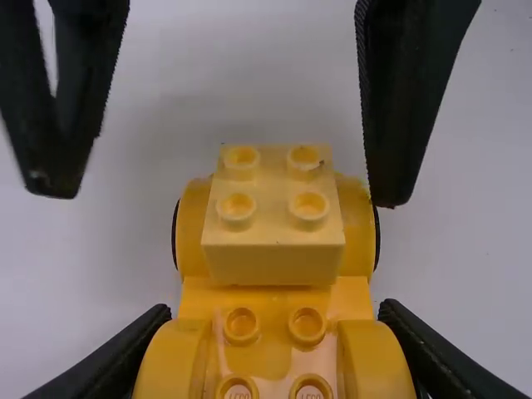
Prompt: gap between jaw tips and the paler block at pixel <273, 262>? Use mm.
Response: The gap is 26 mm.

